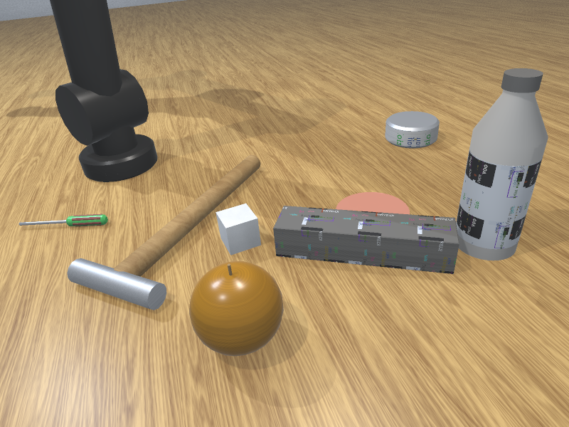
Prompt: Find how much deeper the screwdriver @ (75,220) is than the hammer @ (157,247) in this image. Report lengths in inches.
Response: 3.1

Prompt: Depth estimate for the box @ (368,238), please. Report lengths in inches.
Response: 16.6

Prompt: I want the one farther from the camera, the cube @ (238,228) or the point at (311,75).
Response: point at (311,75)

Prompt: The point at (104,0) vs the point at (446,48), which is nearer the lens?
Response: point at (104,0)

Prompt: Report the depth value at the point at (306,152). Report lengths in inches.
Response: 27.2

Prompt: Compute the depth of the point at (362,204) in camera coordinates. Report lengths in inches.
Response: 21.1

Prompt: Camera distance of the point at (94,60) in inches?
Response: 22.4

